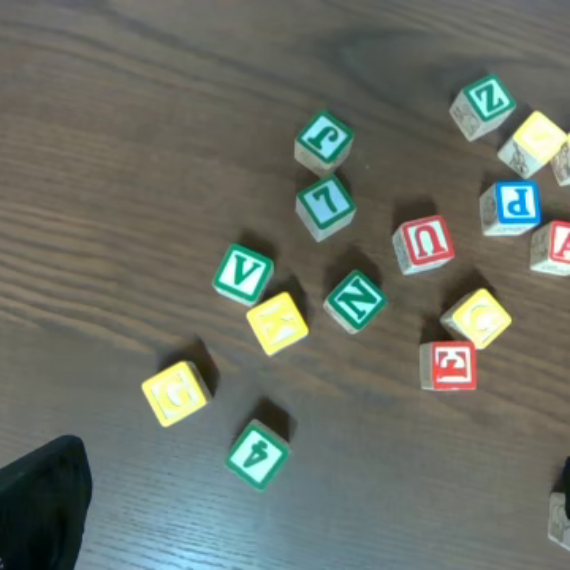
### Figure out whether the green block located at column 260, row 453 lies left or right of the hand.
left

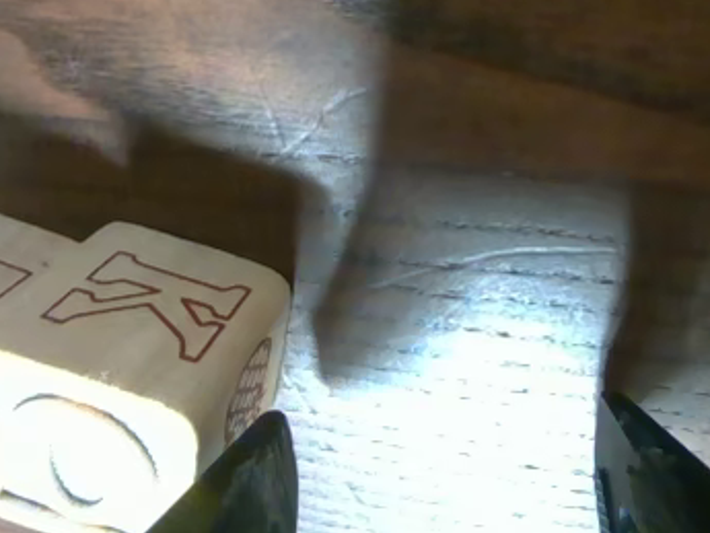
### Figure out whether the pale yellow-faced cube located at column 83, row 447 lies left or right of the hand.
left

